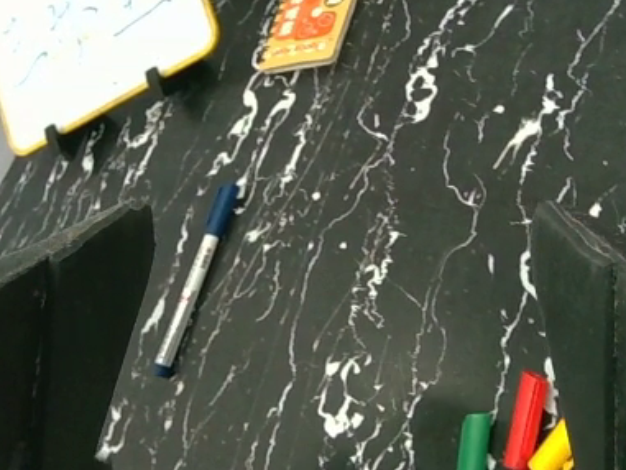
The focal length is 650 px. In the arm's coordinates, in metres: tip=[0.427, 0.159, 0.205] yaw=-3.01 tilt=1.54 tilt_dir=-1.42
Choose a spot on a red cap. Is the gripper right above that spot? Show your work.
Red cap: at (533, 388)
Going straight down, the gripper lands at: (601, 400)
Offset right in the picture ~ -0.025 m
Offset up in the picture ~ 0.007 m
Picture right, in the arm's axes = (cos(yaw), sin(yaw)) = (cos(-3.01), sin(-3.01)) = (-0.991, -0.131)
Picture up, in the arm's axes = (-sin(yaw), cos(yaw)) = (0.131, -0.991)
Move = offset right * picture right + offset up * picture up = -0.025 * (-0.991, -0.131) + 0.007 * (0.131, -0.991) = (0.026, -0.004) m
New position = tip + move = (0.427, 0.159) + (0.026, -0.004) = (0.453, 0.155) m
Length of the move = sqrt(0.026**2 + (-0.004)**2) = 0.026 m
Lined up (within 0.02 m)? 0.026 >= 0.02, so no
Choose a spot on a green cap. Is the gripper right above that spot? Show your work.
Green cap: at (475, 437)
Going straight down, the gripper lands at: (601, 400)
Offset right in the picture ~ -0.056 m
Offset up in the picture ~ -0.009 m
Picture right, in the arm's axes = (cos(yaw), sin(yaw)) = (cos(-3.01), sin(-3.01)) = (-0.991, -0.131)
Picture up, in the arm's axes = (-sin(yaw), cos(yaw)) = (0.131, -0.991)
Move = offset right * picture right + offset up * picture up = -0.056 * (-0.991, -0.131) + (-0.009) * (0.131, -0.991) = (0.054, 0.016) m
New position = tip + move = (0.427, 0.159) + (0.054, 0.016) = (0.481, 0.175) m
Length of the move = sqrt(0.054**2 + 0.016**2) = 0.056 m
Lined up (within 0.02 m)? 0.056 >= 0.02, so no
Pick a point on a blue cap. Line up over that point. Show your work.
Blue cap: at (227, 196)
Going straight down, the gripper lands at: (601, 400)
Offset right in the picture ~ -0.232 m
Offset up in the picture ~ 0.181 m
Picture right, in the arm's axes = (cos(yaw), sin(yaw)) = (cos(-3.01), sin(-3.01)) = (-0.991, -0.131)
Picture up, in the arm's axes = (-sin(yaw), cos(yaw)) = (0.131, -0.991)
Move = offset right * picture right + offset up * picture up = -0.232 * (-0.991, -0.131) + 0.181 * (0.131, -0.991) = (0.254, -0.149) m
New position = tip + move = (0.427, 0.159) + (0.254, -0.149) = (0.681, 0.010) m
Length of the move = sqrt(0.254**2 + (-0.149)**2) = 0.294 m
Lined up before the move (within 0.02 m)? 0.294 >= 0.02, so no
